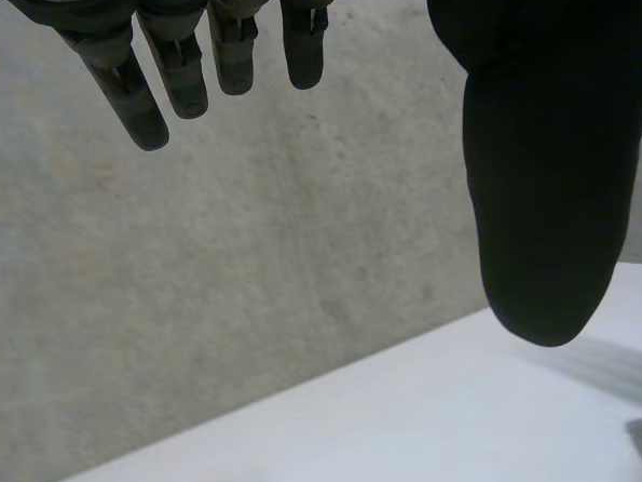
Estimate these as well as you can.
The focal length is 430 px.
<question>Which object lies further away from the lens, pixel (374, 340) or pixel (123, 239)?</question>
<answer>pixel (374, 340)</answer>
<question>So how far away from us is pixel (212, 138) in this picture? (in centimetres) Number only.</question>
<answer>65.1</answer>
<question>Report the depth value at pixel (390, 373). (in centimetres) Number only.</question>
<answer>68.0</answer>
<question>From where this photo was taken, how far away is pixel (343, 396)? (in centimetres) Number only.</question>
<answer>64.7</answer>
